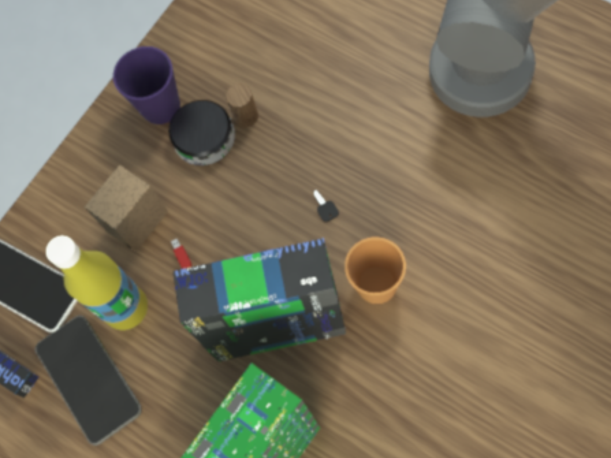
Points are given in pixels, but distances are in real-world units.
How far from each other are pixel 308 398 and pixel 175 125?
1.314 ft

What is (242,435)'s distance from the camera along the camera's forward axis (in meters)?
0.86

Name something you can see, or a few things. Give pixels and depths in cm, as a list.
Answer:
- phone [88,380]: 111.0 cm
- bottle [99,283]: 99.4 cm
- box [260,301]: 92.0 cm
- can [201,131]: 118.2 cm

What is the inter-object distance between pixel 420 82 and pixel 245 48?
0.25 m

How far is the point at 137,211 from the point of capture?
3.642 feet

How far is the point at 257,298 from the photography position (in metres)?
0.92

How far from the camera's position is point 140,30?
2083mm

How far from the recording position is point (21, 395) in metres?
1.11

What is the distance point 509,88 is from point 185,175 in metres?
0.44

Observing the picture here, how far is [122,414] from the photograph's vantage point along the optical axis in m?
1.09

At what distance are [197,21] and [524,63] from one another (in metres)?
0.47

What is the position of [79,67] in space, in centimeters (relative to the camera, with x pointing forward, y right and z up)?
(206.5, -52.1, 37.3)

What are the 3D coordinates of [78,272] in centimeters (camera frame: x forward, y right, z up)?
(96.2, -24.3, -4.7)

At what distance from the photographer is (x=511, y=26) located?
1005mm

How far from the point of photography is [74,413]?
1.10 meters
